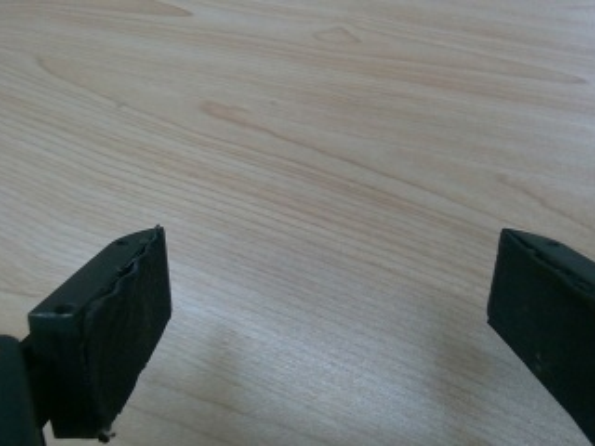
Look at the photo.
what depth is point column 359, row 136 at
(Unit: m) It's roughly 0.155 m from the lens.
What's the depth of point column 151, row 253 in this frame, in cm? Somewhere near 8.6 cm.
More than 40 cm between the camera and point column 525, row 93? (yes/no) no
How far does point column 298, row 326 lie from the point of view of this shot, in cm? The camera is 12.2 cm from point column 298, row 326.
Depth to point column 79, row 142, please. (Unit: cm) Roughly 16.3 cm.
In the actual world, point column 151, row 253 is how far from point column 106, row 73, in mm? I get 133 mm.
